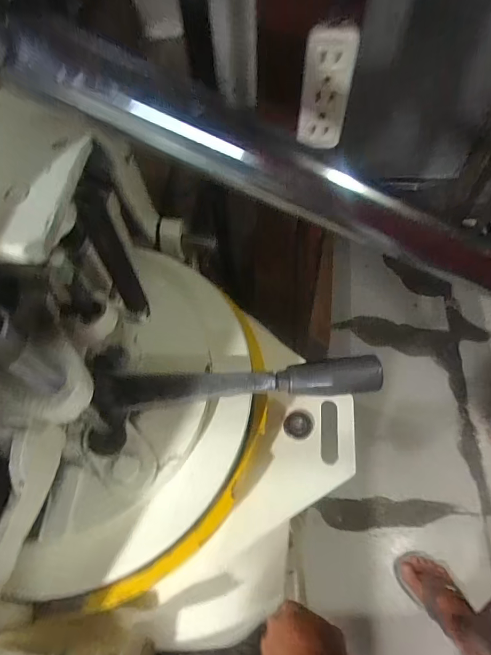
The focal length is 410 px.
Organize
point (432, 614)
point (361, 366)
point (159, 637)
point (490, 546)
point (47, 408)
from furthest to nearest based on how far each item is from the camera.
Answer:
1. point (490, 546)
2. point (432, 614)
3. point (159, 637)
4. point (361, 366)
5. point (47, 408)

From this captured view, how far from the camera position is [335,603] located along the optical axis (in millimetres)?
1075

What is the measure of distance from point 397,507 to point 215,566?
0.886m

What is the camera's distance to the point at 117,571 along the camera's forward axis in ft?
1.161

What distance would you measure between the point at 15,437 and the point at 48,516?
0.318 ft

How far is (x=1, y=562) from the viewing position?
0.953 feet

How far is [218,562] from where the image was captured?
1.510 feet

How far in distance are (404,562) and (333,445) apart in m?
0.828

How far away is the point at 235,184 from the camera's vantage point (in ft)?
0.579

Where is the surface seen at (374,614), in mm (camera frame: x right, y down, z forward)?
(333, 740, 1069)

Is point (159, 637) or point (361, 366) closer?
point (361, 366)

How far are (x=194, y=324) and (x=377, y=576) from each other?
1.025 m

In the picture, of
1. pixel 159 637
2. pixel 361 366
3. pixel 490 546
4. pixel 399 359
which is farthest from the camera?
pixel 399 359

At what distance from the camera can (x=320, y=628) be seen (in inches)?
17.03

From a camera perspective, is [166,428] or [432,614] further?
[432,614]

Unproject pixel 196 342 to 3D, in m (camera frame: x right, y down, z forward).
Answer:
(-0.052, 0.016, 0.444)

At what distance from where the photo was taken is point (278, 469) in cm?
48.0

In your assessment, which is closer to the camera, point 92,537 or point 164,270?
point 92,537

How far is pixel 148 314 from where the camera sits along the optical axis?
1.451 ft

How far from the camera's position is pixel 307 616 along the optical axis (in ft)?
1.449

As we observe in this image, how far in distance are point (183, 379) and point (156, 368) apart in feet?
0.135

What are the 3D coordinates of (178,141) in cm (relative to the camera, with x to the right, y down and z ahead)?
(-2.7, -7.4, 16.4)

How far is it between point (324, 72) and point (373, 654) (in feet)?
4.082
